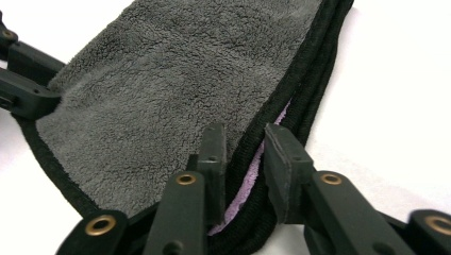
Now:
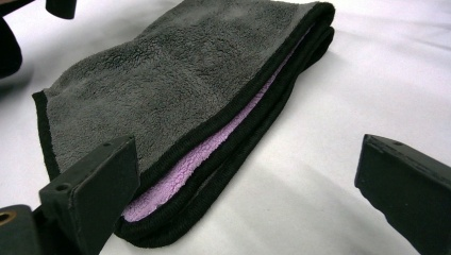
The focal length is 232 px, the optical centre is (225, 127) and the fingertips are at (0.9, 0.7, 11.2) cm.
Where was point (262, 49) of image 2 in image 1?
[293, 9]
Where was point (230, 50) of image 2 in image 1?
[256, 14]
